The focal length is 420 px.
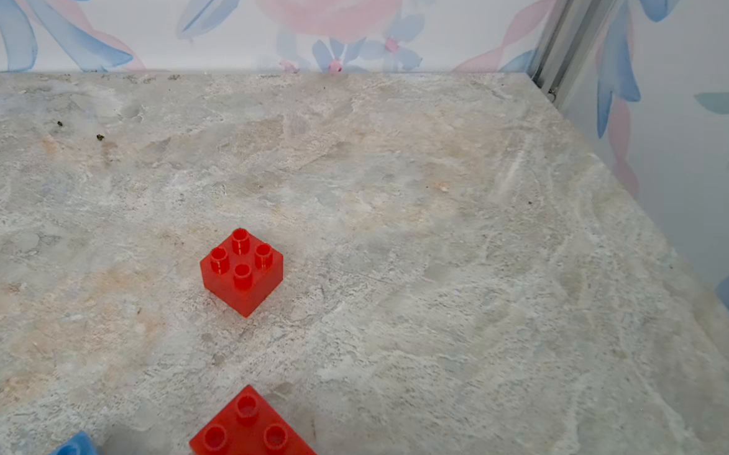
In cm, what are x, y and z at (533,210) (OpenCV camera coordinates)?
(10.8, -0.9, 29.8)

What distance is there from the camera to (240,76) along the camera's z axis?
0.38 m

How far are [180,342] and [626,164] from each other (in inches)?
13.69

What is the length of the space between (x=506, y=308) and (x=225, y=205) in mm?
176

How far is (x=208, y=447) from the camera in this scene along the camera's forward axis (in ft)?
0.48

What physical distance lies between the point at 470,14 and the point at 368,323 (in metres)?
0.33

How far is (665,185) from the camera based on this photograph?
332 mm

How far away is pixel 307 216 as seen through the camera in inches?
10.46

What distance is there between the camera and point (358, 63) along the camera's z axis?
43.1 centimetres

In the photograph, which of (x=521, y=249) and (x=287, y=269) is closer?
(x=287, y=269)

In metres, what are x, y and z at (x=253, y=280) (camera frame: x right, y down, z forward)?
(-0.057, 0.025, 0.206)

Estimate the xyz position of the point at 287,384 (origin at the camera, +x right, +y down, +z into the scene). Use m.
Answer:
(-0.037, 0.069, 0.190)

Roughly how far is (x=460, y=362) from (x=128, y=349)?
0.16 m

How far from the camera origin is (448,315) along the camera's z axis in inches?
9.06

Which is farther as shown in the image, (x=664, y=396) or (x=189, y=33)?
(x=189, y=33)

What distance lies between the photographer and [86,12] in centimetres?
34.9

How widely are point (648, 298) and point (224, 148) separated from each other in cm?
28.1

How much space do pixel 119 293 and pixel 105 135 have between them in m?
0.15

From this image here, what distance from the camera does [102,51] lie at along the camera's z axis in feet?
1.22

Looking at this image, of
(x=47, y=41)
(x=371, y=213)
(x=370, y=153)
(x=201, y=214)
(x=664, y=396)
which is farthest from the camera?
(x=47, y=41)

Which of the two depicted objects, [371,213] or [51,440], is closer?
[51,440]

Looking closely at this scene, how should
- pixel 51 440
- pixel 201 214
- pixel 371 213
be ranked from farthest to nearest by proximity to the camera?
pixel 371 213
pixel 201 214
pixel 51 440

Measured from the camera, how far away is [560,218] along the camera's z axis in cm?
29.7
